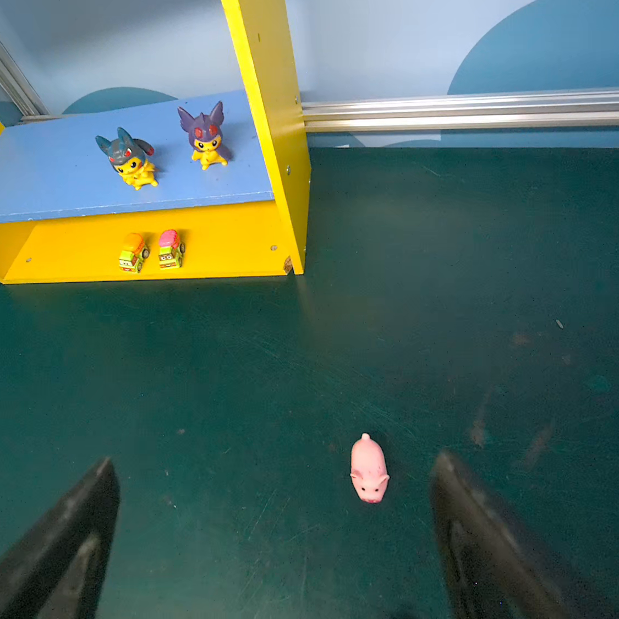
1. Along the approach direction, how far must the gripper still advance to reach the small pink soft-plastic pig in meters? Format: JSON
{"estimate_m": 0.159}
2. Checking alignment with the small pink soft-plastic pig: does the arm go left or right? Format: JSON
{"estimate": "right"}
